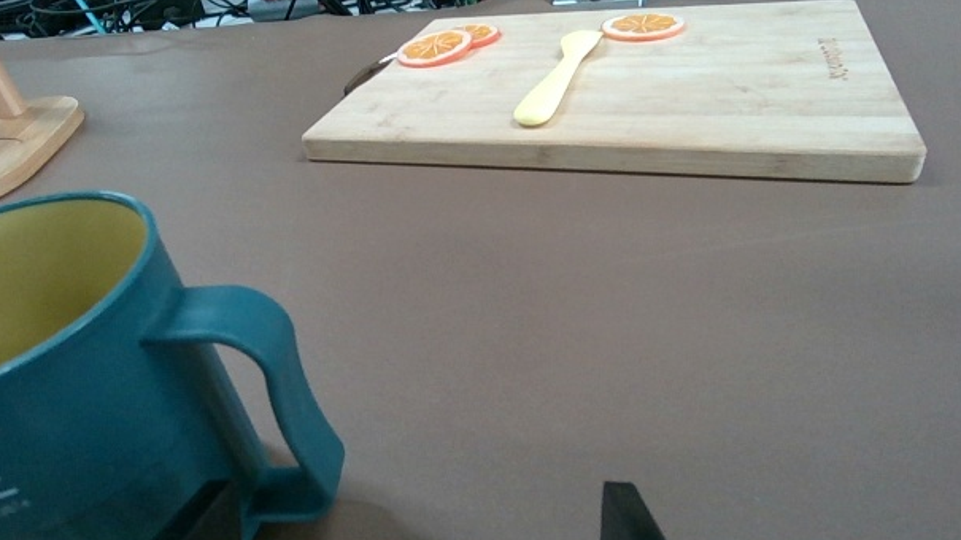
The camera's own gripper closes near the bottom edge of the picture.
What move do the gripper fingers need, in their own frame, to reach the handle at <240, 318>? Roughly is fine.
Left: 39mm / up: 57mm / back: 21mm
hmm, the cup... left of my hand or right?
Left
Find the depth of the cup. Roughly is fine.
Approximately 127mm
